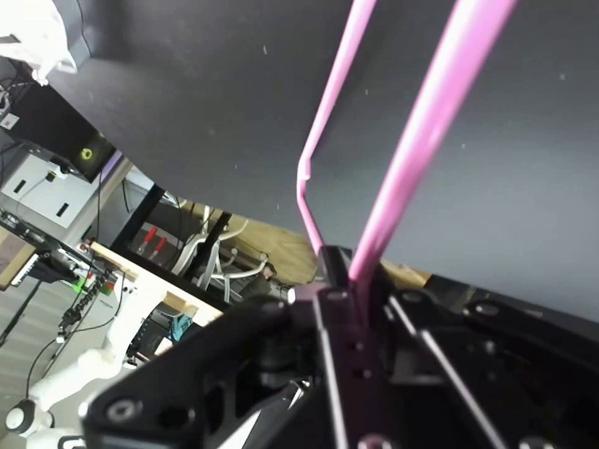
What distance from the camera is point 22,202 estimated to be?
2.29m

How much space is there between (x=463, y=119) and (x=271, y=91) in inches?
5.16

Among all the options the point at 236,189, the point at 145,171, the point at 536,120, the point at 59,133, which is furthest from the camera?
the point at 59,133

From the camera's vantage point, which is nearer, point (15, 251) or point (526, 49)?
point (526, 49)

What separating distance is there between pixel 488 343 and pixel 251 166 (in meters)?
0.36

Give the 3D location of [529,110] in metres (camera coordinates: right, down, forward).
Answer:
(0.112, -0.056, 0.234)

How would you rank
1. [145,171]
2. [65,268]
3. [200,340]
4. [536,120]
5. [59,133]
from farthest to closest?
1. [65,268]
2. [59,133]
3. [145,171]
4. [536,120]
5. [200,340]

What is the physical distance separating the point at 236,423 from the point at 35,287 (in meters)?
4.37

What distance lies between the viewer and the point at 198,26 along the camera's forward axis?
11.58 inches

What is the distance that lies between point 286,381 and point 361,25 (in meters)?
0.18

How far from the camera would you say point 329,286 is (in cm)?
14.0

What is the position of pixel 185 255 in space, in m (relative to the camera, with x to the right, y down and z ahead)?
(-0.622, 0.169, 2.455)

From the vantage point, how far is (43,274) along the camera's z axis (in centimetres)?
356.4

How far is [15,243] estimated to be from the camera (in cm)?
262.2

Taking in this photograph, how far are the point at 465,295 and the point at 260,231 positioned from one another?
2.43 metres

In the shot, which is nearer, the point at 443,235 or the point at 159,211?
the point at 443,235

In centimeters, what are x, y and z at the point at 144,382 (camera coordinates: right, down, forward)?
(-3.1, 3.2, 9.0)

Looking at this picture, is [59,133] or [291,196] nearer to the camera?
[291,196]

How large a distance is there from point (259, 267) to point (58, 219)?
1.90 meters

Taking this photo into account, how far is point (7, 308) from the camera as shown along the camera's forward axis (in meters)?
3.60

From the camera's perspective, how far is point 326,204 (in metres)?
0.44

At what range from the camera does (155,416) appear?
0.08 m

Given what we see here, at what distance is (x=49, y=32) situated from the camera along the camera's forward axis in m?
0.35
